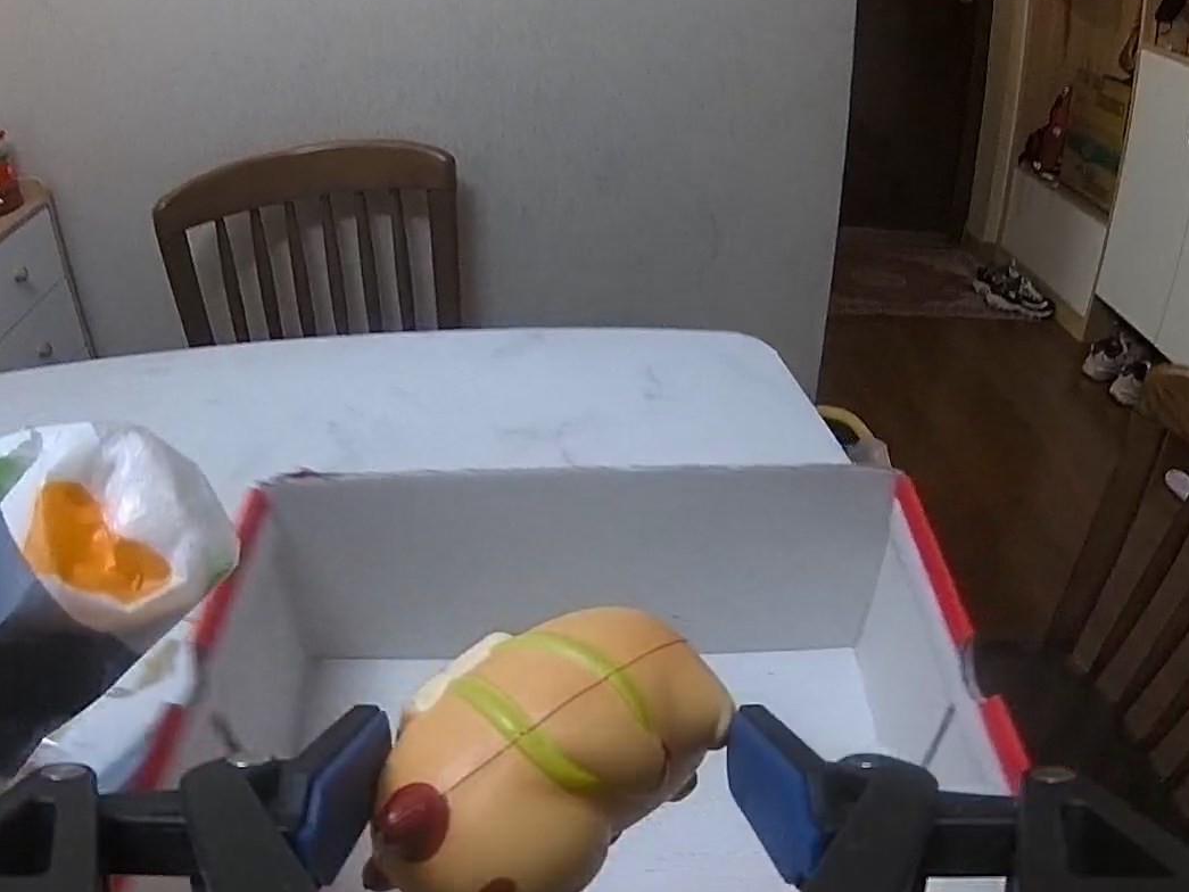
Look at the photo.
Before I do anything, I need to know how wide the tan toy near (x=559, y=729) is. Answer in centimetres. 4.0 cm
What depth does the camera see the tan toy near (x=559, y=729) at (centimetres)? 12.7 cm
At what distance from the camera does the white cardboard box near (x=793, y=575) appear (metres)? 0.376 m
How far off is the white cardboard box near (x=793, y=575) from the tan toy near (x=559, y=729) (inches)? 10.6 in
